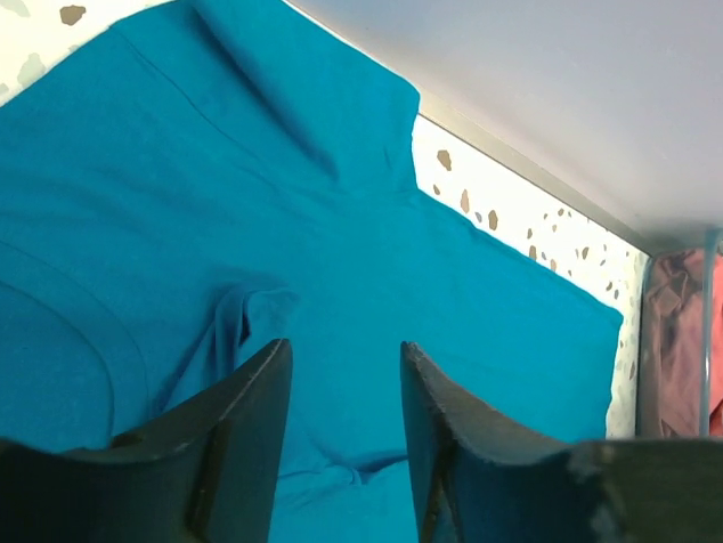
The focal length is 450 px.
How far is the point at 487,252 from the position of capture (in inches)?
15.34

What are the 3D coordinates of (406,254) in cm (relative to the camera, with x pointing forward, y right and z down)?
(33.0, 3.3, -1.2)

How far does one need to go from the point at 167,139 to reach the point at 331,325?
0.143 m

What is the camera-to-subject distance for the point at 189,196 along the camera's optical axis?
23.6 centimetres

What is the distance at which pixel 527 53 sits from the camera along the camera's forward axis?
30.2cm

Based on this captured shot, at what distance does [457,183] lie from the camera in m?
0.371

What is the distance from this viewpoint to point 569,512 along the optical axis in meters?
0.036

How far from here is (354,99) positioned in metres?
0.302

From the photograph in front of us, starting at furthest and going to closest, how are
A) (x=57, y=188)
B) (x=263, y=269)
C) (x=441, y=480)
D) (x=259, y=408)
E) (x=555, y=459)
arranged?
1. (x=263, y=269)
2. (x=57, y=188)
3. (x=259, y=408)
4. (x=441, y=480)
5. (x=555, y=459)

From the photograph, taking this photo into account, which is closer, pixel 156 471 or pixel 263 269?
pixel 156 471

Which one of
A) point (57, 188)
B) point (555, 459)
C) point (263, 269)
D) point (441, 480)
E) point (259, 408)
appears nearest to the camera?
point (555, 459)

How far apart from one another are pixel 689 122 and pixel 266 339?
0.371m

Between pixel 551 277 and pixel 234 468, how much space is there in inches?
17.00

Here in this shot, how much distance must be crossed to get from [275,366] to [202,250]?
0.459 ft

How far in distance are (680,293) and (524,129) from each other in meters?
0.365

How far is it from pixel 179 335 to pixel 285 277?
0.069m

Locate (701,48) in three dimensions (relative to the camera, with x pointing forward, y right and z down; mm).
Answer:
(274, 214, -140)

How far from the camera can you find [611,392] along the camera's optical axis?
1.762ft

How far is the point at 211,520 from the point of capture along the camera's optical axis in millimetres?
70

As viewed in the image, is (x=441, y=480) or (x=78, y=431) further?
(x=78, y=431)

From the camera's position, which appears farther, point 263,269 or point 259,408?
point 263,269

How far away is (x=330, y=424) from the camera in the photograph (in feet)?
0.938

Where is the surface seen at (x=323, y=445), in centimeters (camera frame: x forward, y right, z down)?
(28.2, -2.4, 11.1)
